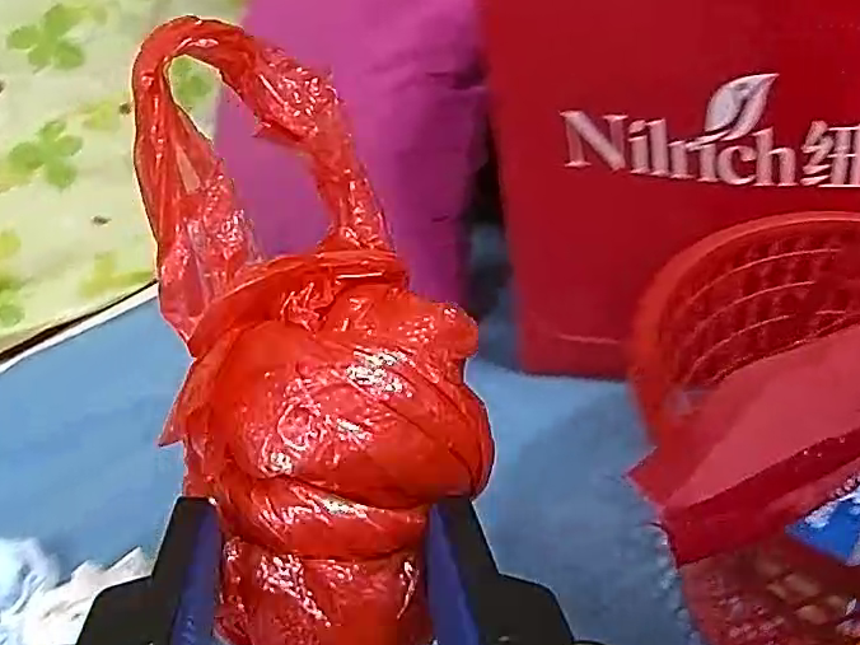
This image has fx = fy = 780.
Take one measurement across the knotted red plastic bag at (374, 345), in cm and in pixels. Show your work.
Physical size ≈ 5.2 cm
Edge pixels: (190, 364), (476, 336)
Apparent size = √((476 - 190)² + (364 - 336)²) = 287 px
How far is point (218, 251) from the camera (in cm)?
16.3
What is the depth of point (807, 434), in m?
0.138
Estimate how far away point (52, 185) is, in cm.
96.4
